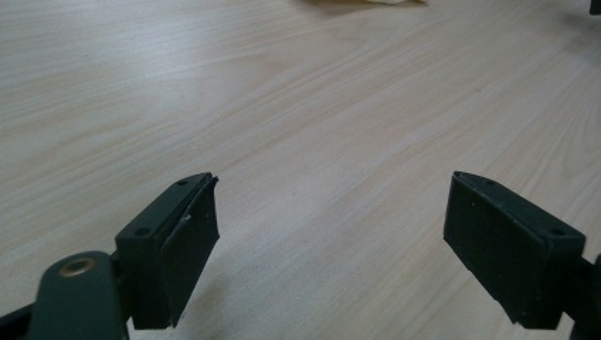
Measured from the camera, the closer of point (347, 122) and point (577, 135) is point (347, 122).
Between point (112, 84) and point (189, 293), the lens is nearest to point (189, 293).
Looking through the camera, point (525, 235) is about 6.8 centimetres away.
